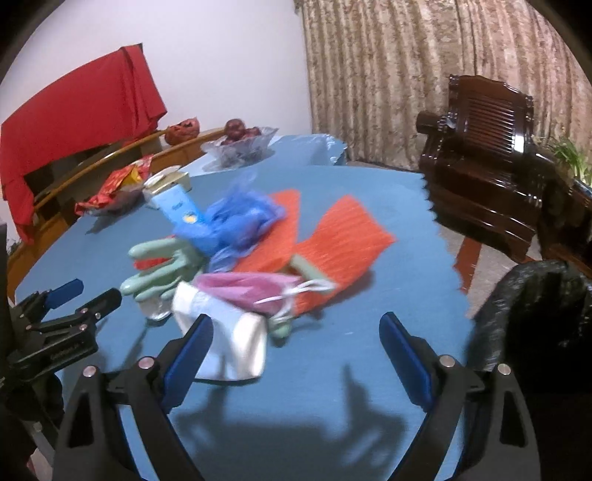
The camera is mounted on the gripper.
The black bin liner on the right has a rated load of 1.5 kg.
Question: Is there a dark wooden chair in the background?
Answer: Yes, there's a dark wooden chair in the background on the right.

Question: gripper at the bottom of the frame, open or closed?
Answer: It's open.

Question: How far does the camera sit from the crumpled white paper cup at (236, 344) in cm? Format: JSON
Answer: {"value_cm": 14.0}

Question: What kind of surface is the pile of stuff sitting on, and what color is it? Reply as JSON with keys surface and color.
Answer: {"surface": "table", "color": "blue"}

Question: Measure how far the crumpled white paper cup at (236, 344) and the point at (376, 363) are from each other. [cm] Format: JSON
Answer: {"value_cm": 11.1}

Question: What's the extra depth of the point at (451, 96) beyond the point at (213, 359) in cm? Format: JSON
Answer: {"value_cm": 90.7}

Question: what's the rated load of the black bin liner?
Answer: The black bin liner is rated for 1.5 kg.

